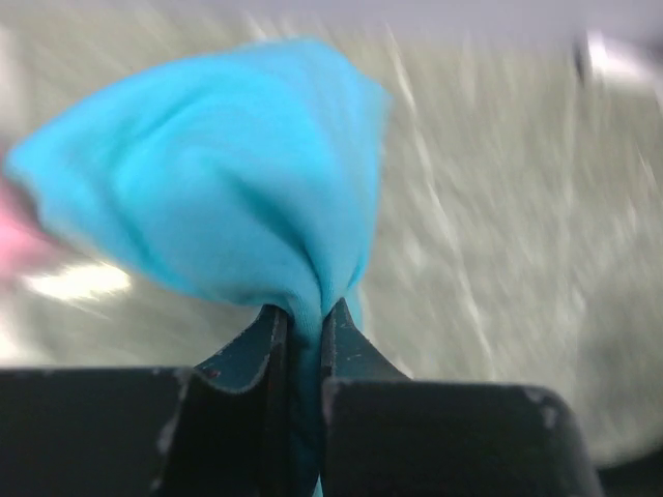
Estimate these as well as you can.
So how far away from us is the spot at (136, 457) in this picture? From where the picture was taken, the spot at (136, 457) is about 3.0 centimeters away.
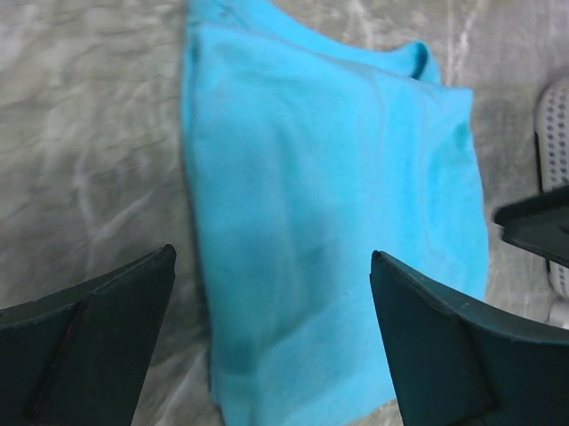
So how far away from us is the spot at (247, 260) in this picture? From where the picture was taken, the spot at (247, 260) is about 16.0 centimeters away.
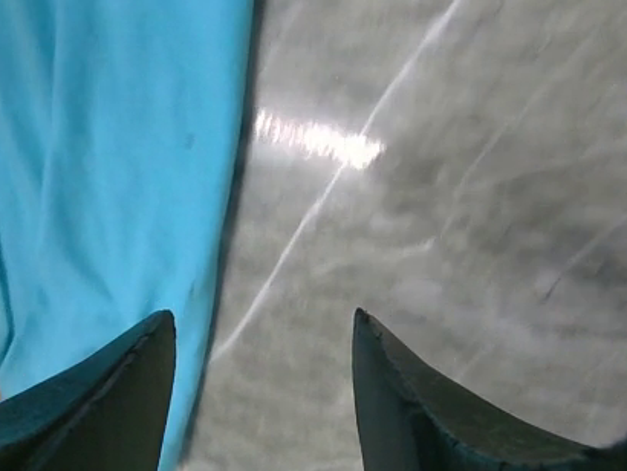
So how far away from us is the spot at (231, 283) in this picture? From where the picture was taken, the spot at (231, 283) is about 23.7 centimeters away.
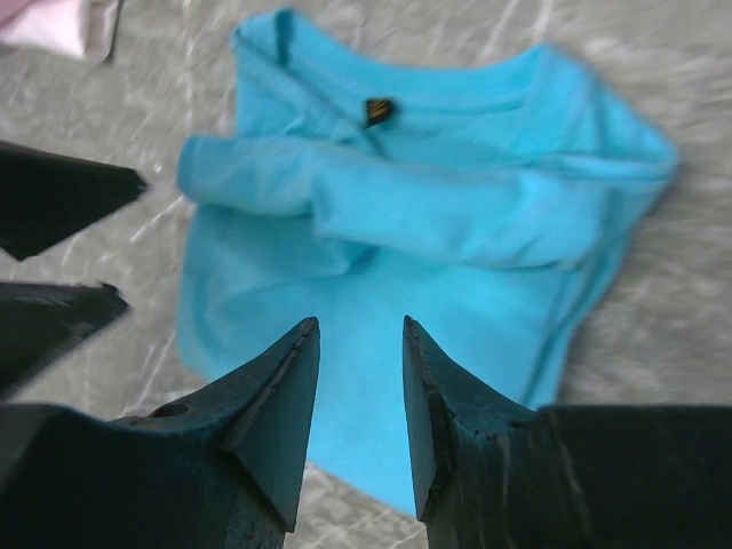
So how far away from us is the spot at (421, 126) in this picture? From where the picture was taken, the spot at (421, 126) is about 23.1 centimeters away.
